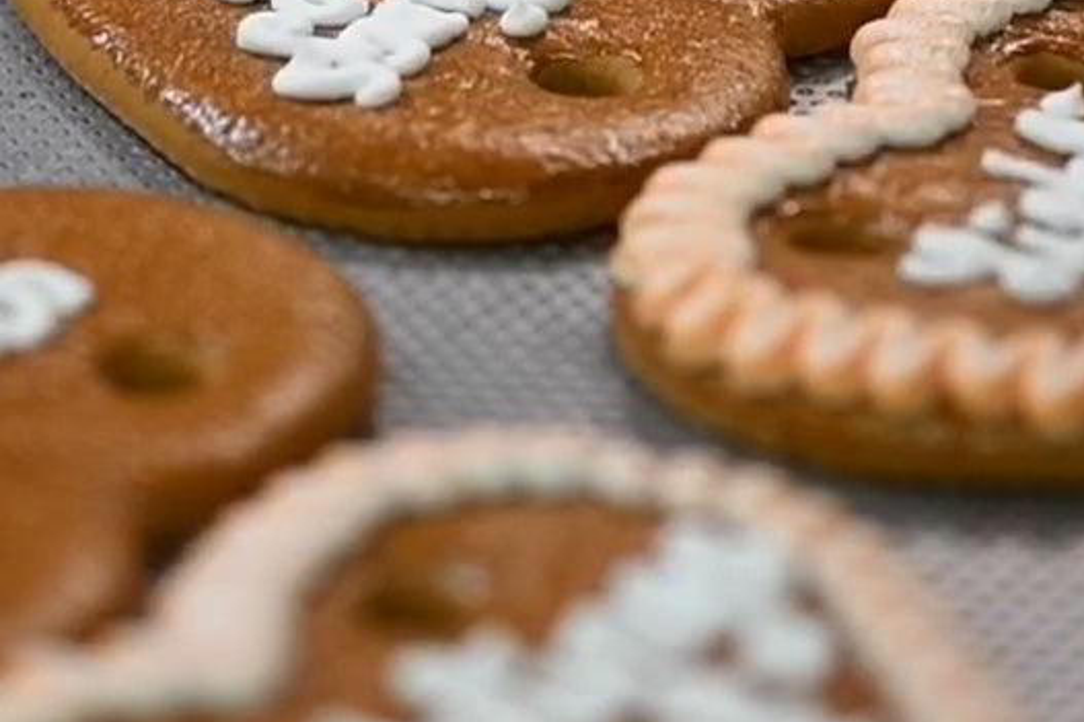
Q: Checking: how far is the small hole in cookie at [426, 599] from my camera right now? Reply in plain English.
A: From the lens, the small hole in cookie at [426, 599] is about 0.505 metres away.
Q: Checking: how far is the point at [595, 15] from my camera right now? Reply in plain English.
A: The picture puts the point at [595, 15] at a depth of 0.620 metres.
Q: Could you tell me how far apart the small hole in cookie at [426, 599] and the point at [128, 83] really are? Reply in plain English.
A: distance from the small hole in cookie at [426, 599] to the point at [128, 83] is roughly 0.129 metres
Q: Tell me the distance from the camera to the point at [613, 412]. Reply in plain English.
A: The point at [613, 412] appears at a camera distance of 0.555 metres.
